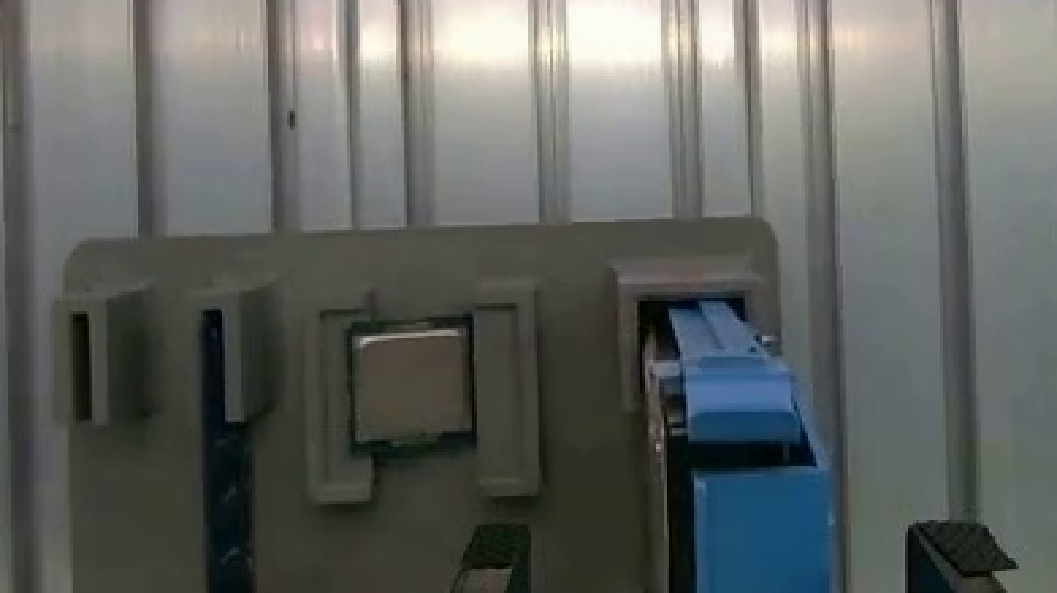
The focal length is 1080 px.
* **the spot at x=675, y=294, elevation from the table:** 43 millimetres
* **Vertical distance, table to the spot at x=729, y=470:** 161 millimetres
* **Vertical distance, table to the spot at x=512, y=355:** 17 millimetres
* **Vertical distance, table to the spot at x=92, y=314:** 32 millimetres
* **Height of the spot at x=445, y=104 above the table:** 0 millimetres
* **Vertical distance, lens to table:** 324 millimetres
